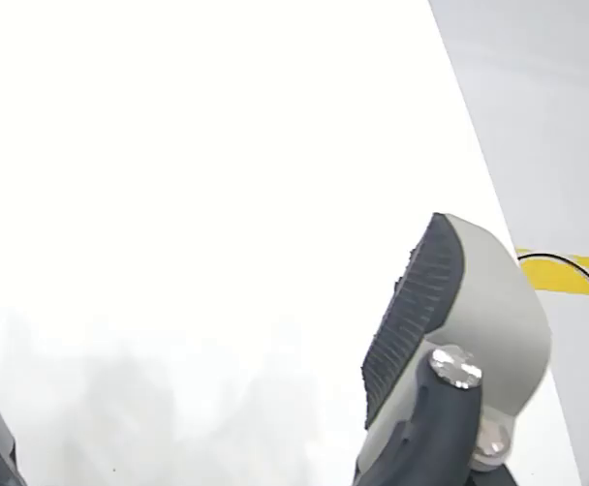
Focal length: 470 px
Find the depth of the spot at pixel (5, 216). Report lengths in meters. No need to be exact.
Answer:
I'd estimate 0.18 metres.
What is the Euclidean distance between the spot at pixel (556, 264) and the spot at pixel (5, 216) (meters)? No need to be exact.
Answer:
~1.20 metres
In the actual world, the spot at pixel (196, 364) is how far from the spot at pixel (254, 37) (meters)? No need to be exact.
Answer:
Approximately 0.20 metres.
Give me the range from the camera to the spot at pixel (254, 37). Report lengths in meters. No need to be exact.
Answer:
Close to 0.28 metres.
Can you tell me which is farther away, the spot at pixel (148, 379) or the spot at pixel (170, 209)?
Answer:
The more distant is the spot at pixel (170, 209).
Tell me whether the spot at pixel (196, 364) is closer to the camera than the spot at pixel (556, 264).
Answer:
yes
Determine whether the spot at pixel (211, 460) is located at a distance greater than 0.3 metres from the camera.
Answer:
no
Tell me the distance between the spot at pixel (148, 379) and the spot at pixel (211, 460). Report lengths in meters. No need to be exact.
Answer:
Estimated: 0.04 metres.
